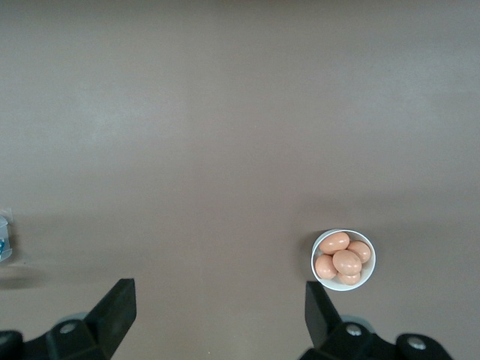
**Question:** Is the egg at (337, 241) positioned to the left or right of the gripper in this frame?
**Answer:** right

**Question:** Can you tell how far the bowl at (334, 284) is from the camera (mm)? Leave out the unit.
**Answer:** 539

**Question:** Compute the distance along the gripper's forward axis from the finger tips to the egg at (337, 241). Use mm. Leave out the unit.
**Answer:** 361

**Question:** hmm, the bowl... left of my hand or right?
**Answer:** right

